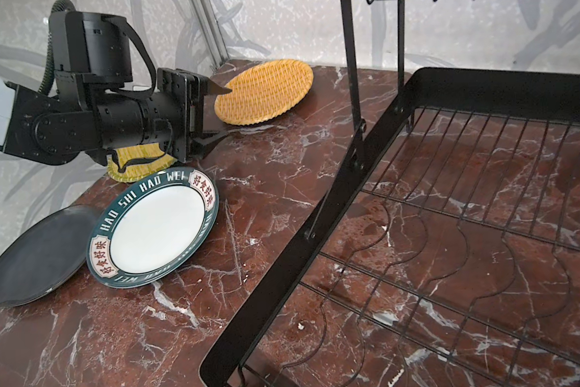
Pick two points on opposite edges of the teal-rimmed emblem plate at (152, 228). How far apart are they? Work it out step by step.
Actual size: about 19.9 cm
Edge pixels: (98, 280), (207, 176)
Size in pixels = sqrt((207 - 98)^2 + (280 - 176)^2) = 151 px
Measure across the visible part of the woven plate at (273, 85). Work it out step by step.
Actual size: about 18.0 cm
Edge pixels: (216, 112), (312, 71)
Size in pixels = sqrt((312 - 216)^2 + (112 - 71)^2) = 104 px
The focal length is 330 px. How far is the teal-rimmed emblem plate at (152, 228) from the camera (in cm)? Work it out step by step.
Depth = focal length * actual size / size in pixels = 330 * 19.9 / 151 = 43.5 cm
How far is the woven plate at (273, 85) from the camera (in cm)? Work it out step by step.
Depth = focal length * actual size / size in pixels = 330 * 18.0 / 104 = 57.1 cm
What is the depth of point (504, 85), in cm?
35.4
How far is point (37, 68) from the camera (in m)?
0.57
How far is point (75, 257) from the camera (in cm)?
49.1
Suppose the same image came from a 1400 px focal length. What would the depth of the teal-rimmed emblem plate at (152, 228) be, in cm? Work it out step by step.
Depth = focal length * actual size / size in pixels = 1400 * 19.9 / 151 = 184.5 cm
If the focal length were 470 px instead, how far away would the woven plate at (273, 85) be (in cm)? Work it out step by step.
Depth = focal length * actual size / size in pixels = 470 * 18.0 / 104 = 81.3 cm
